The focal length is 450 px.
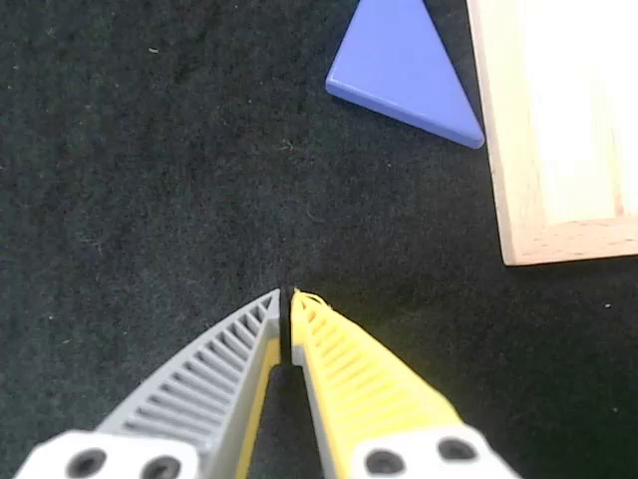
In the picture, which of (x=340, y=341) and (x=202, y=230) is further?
(x=202, y=230)

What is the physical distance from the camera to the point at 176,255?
13.4cm

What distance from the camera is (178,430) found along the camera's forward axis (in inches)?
3.08

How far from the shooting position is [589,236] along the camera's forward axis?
0.12 m

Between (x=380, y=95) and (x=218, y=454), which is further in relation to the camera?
(x=380, y=95)

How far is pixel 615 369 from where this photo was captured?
0.12m

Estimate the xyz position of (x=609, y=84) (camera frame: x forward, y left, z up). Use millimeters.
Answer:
(126, -84, 42)

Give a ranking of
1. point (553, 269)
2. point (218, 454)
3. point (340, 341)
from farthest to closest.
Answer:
point (553, 269), point (340, 341), point (218, 454)

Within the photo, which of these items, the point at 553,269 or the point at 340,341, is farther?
the point at 553,269

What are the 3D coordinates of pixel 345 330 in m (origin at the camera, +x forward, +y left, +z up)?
(0.108, -0.009, -0.023)

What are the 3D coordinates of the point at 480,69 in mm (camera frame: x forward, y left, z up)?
(128, -48, 46)

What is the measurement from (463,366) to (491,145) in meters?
0.06

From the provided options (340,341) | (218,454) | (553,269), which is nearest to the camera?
(218,454)

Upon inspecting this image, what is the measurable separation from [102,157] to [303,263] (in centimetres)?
6.9

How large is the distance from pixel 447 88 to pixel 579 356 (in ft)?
0.27

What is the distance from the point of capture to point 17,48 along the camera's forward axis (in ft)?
0.47

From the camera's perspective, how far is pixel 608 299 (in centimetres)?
12.4

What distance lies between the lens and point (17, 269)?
0.14 metres

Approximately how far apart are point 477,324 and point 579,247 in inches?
1.36

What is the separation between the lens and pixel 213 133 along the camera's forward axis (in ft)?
0.44

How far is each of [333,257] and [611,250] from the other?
0.08m

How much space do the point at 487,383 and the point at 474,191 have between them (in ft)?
0.18

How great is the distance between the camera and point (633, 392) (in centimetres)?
12.3
